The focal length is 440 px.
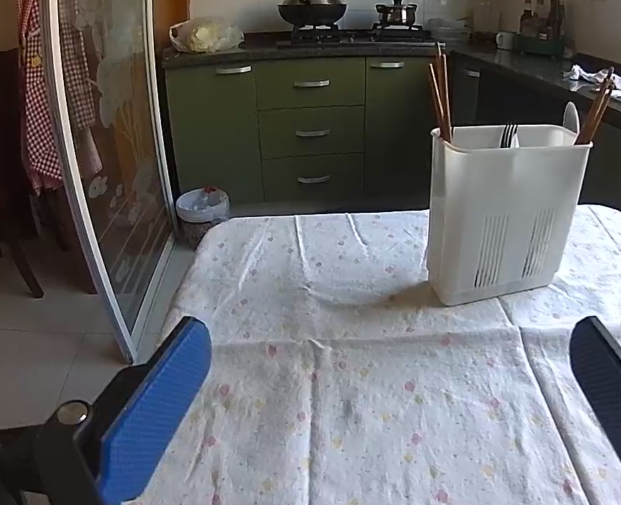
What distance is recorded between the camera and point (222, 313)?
421 mm

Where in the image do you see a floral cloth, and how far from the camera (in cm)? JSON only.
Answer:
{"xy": [394, 445], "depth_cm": 28.2}

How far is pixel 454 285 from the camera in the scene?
1.278 ft

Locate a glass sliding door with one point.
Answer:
(110, 76)

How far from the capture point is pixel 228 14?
2.077 meters

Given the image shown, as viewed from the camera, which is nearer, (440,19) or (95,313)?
(95,313)

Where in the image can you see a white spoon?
(569, 119)

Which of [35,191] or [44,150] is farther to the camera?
[35,191]

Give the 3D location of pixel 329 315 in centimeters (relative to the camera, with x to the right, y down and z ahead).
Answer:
(1.7, 5.9, 40.9)

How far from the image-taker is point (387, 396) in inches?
12.69

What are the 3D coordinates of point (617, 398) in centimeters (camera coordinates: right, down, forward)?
(6.4, 3.4, 7.4)

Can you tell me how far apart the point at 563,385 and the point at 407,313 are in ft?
0.525

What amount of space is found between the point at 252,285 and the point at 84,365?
118.9 centimetres

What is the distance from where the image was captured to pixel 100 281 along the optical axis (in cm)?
116.7

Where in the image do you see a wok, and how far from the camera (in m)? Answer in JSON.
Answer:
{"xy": [312, 9], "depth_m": 1.752}

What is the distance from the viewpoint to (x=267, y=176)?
202.3 cm

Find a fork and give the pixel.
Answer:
(509, 137)

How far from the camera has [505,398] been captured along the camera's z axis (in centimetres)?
30.2

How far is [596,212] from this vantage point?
54.1 centimetres

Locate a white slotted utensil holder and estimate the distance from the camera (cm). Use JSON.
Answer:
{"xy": [505, 218], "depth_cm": 35.3}

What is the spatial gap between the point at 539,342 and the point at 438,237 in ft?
0.435

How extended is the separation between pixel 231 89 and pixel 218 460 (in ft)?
5.703

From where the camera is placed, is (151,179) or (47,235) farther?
(47,235)
